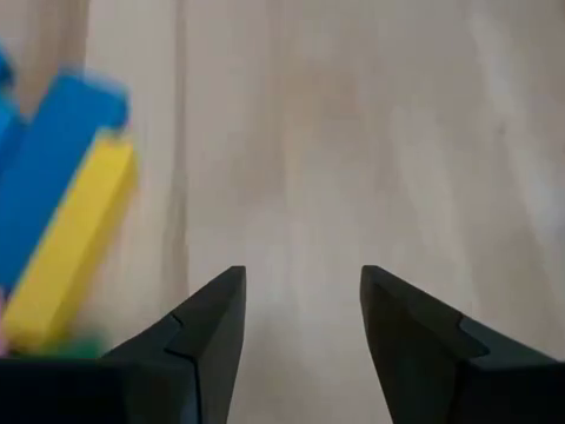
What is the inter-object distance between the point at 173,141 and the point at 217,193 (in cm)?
3.2

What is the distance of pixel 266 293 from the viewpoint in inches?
6.51

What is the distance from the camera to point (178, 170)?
0.173 metres

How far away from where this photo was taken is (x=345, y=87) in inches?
8.50

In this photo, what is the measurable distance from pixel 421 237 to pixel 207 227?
10.7cm

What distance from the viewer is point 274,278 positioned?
0.169 meters

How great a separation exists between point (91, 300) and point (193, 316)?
9.3cm

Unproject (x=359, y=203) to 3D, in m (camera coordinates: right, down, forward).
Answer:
(0.038, -0.004, 0.193)

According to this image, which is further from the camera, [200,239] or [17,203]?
[200,239]

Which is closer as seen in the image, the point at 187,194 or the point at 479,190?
the point at 187,194

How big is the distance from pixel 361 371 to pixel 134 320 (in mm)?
97

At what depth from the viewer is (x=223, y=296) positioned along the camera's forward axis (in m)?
0.084

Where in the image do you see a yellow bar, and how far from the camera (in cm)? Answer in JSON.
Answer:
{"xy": [71, 240], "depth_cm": 12.9}

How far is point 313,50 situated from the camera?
21.9cm

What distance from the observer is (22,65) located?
0.557 feet

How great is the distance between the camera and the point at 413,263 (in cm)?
19.0

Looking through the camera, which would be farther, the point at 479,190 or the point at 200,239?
the point at 479,190

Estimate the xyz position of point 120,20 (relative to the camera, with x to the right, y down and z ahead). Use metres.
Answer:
(-0.082, -0.097, 0.192)
